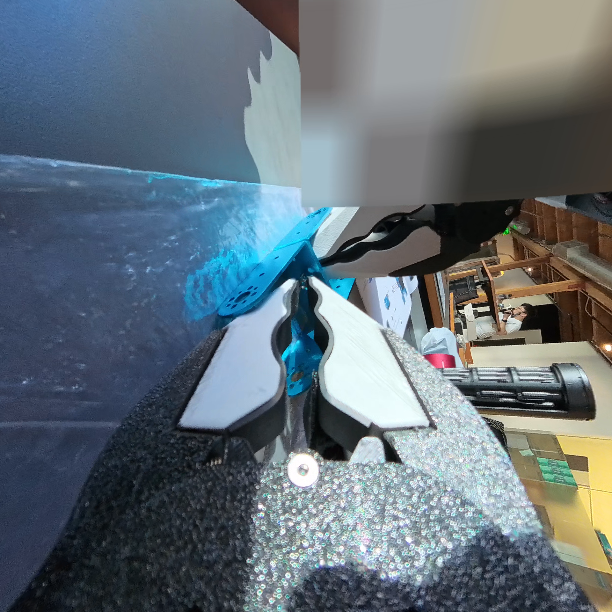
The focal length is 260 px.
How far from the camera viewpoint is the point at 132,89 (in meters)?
0.100

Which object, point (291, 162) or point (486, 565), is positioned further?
point (291, 162)

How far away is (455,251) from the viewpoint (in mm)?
181

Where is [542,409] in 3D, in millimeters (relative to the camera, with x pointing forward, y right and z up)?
(261, 240, -105)

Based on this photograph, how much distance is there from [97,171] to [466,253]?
0.209m

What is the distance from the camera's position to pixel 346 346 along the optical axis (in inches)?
3.44

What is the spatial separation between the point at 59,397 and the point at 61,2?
4.97 inches

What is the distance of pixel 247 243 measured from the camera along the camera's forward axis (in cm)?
14.2

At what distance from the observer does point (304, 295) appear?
15.8 centimetres

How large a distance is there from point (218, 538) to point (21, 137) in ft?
0.364

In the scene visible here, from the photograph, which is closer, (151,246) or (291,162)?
(151,246)

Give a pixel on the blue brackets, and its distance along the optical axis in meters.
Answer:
(258,274), 0.131 meters

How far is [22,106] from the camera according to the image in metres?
0.072

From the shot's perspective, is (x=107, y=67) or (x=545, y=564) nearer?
(x=545, y=564)

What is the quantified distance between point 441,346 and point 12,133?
56.9cm

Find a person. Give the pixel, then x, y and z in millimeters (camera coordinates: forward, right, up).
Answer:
[503, 321], at (3585, 2761, -216)

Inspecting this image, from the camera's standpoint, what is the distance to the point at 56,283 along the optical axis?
73 mm

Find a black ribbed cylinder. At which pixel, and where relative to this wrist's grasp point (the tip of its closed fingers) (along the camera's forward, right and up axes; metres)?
[516,391], offset (0.119, 0.224, -0.105)

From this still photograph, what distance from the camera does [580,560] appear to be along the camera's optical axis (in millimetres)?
2838

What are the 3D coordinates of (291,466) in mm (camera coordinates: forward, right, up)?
(52, -3, -33)
